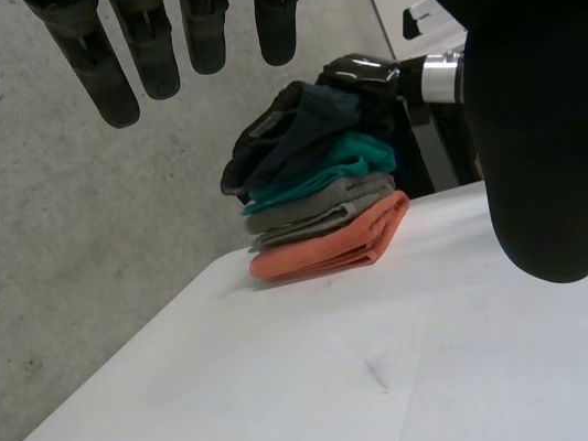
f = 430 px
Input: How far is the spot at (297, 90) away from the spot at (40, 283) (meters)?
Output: Straight line: 0.483 m.
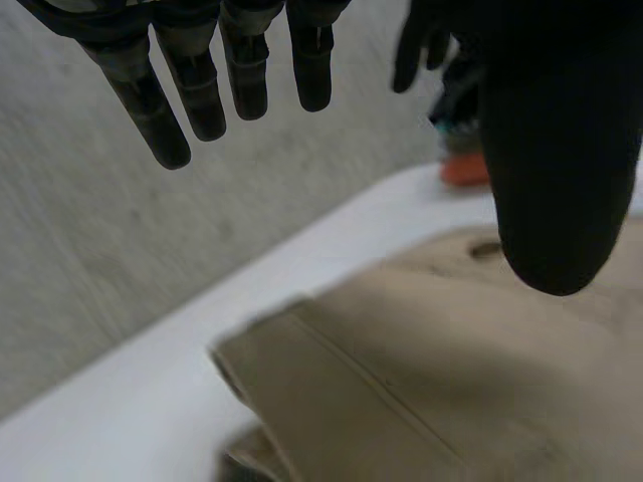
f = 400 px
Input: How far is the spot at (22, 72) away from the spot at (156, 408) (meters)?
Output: Straight line: 0.435 m.
